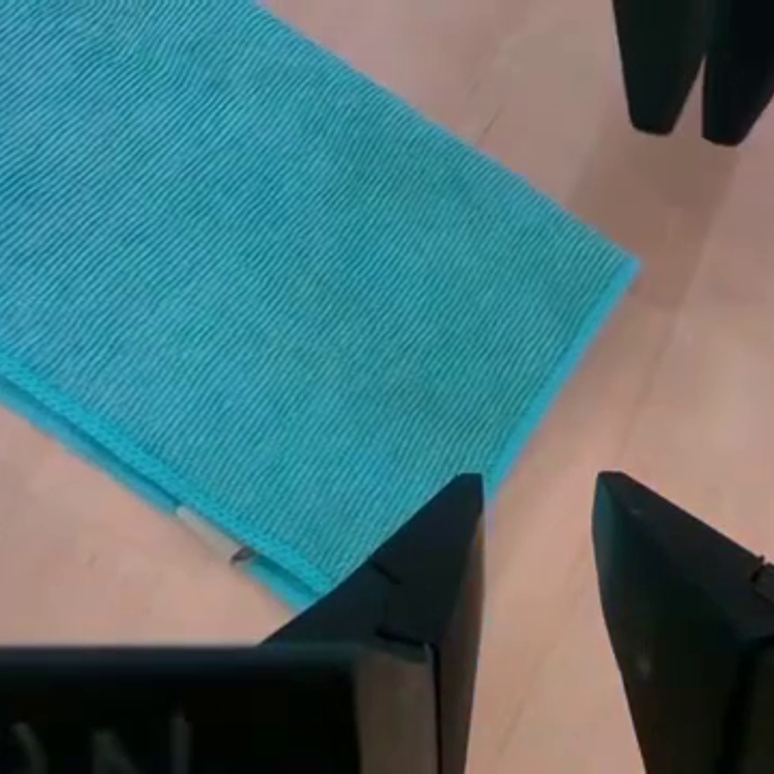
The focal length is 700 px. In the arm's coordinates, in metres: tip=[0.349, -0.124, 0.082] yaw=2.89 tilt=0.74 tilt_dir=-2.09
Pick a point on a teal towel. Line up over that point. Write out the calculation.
Teal towel: at (166, 228)
Going straight down, the gripper lands at: (429, 574)
Error right in the image ≈ -0.080 m
Error up in the image ≈ 0.096 m
Image right, in the arm's axes = (cos(yaw), sin(yaw)) = (cos(2.89), sin(2.89)) = (-0.969, 0.249)
Image up, in the arm's axes = (-sin(yaw), cos(yaw)) = (-0.249, -0.969)
Move = error right · image right + error up · image up = -0.080 · (-0.969, 0.249) + 0.096 · (-0.249, -0.969) = (0.054, -0.113) m
Target = tip + move = (0.349, -0.124) + (0.054, -0.113) = (0.403, -0.237) m
Distance to move = √(0.054² + (-0.113)²) = 0.125 m
Lined up already (within 0.02 m)? 0.125 ≥ 0.02, so no
